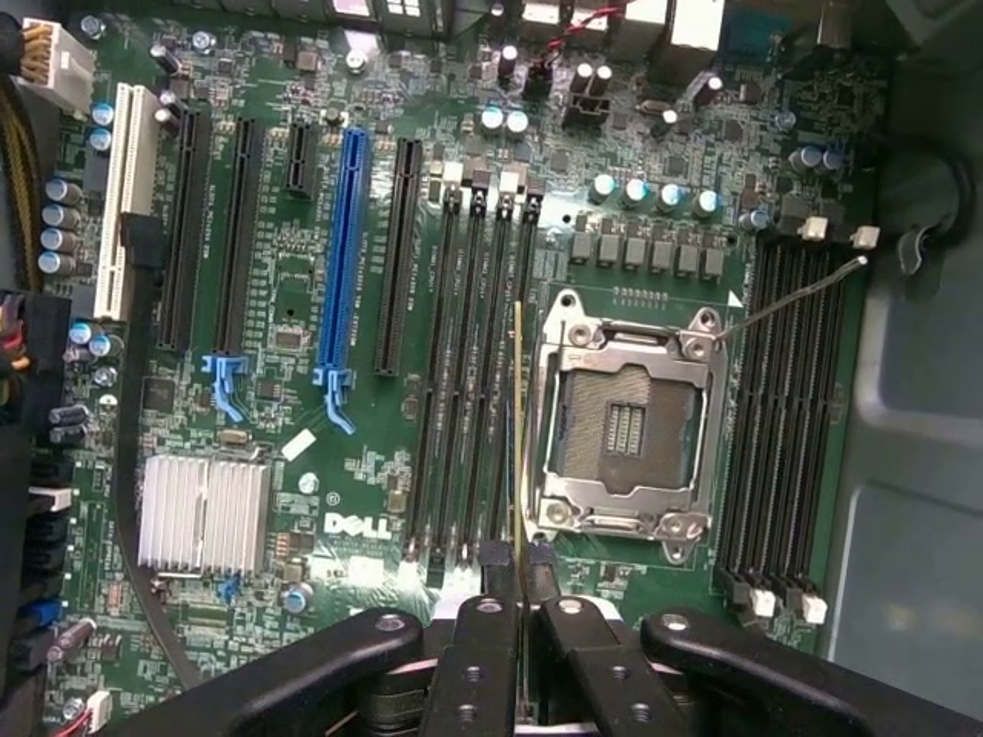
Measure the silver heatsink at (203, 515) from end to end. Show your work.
Real size ≈ 4.5 cm
Endpoints: (141, 511), (264, 520)
Size in pixels = √((264 − 141)² + (520 − 511)²) = 123 px
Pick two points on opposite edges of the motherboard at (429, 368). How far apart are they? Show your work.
Real size ≈ 31.0 cm
Endpoints: (68, 365), (852, 373)
Size in pixels = √((852 − 68)² + (373 − 365)²) = 784 px
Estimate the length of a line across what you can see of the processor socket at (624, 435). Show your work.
Real size ≈ 8.3 cm
Endpoints: (611, 535), (639, 325)
Size in pixels = √((639 − 611)² + (535 − 325)²) = 212 px
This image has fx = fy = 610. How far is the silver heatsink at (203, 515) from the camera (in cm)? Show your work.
Depth = focal length × real size / size in pixels = 610 × 4.5 / 123 = 22.3 cm
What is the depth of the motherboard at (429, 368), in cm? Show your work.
Depth = focal length × real size / size in pixels = 610 × 31.0 / 784 = 24.1 cm
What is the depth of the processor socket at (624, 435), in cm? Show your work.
Depth = focal length × real size / size in pixels = 610 × 8.3 / 212 = 23.9 cm
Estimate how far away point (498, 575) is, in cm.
13.3
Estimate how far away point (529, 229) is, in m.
0.23
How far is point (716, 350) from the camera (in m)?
0.24
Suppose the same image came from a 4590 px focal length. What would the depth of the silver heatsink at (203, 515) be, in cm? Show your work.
Depth = focal length × real size / size in pixels = 4590 × 4.5 / 123 = 167.9 cm
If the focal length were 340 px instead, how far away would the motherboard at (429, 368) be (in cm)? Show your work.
Depth = focal length × real size / size in pixels = 340 × 31.0 / 784 = 13.4 cm
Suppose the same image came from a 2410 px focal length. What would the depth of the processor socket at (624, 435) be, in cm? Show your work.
Depth = focal length × real size / size in pixels = 2410 × 8.3 / 212 = 94.4 cm
